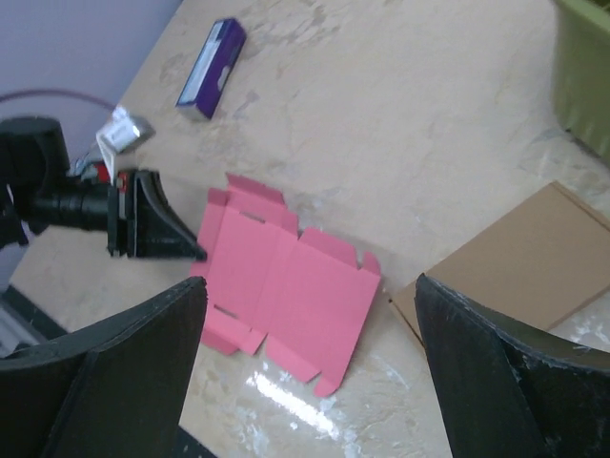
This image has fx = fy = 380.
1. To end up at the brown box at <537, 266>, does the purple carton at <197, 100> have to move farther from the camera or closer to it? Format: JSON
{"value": "closer"}
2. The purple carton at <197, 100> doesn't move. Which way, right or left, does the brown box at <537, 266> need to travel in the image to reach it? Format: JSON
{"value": "left"}
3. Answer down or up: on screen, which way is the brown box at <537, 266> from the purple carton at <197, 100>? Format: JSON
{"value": "down"}
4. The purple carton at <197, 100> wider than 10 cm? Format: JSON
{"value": false}
